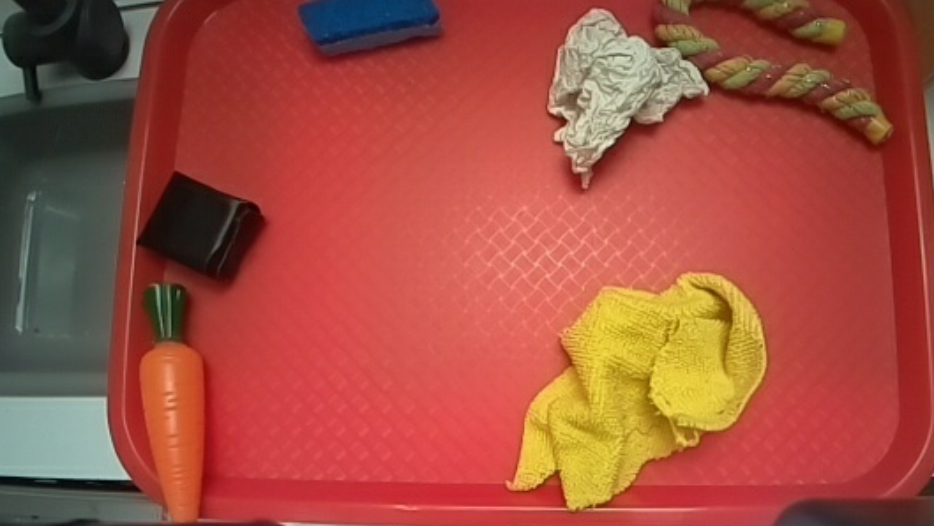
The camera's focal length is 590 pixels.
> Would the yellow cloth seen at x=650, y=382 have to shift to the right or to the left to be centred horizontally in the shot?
Left
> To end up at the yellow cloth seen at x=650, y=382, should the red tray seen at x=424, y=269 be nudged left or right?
Right
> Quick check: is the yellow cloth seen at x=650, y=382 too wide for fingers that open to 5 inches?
Nope
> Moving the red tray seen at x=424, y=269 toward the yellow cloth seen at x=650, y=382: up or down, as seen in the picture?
Down
